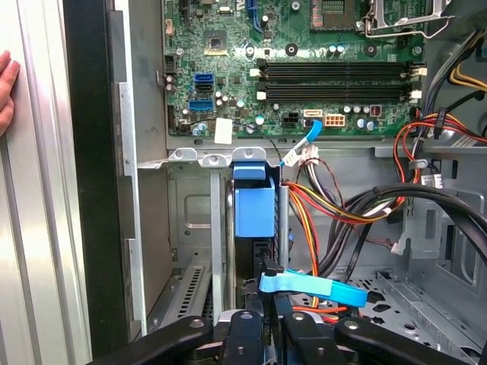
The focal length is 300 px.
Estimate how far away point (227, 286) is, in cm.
17.5
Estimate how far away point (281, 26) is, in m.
0.29
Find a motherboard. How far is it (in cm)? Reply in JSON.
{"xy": [271, 66], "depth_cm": 28.7}
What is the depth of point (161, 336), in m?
0.10
